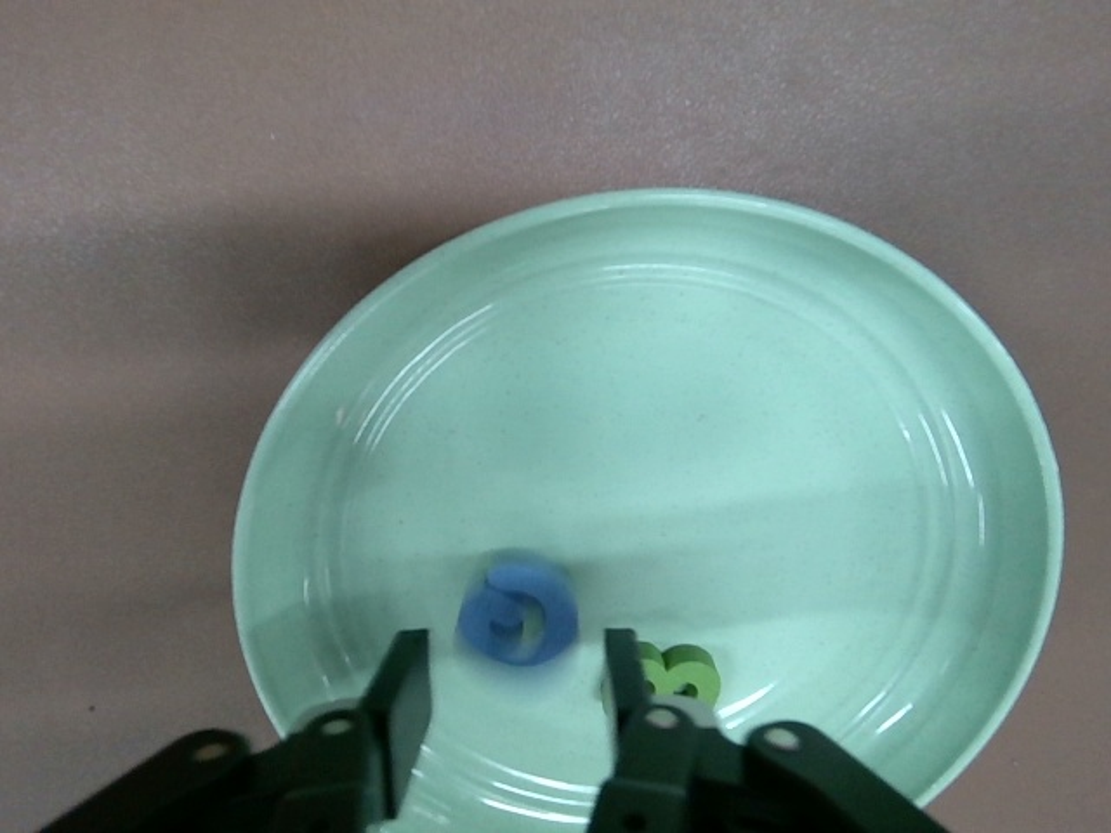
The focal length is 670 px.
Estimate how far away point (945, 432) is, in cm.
16.3
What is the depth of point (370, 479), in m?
0.171
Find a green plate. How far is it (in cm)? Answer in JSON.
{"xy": [703, 398], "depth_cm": 16.7}
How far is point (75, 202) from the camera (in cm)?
15.5
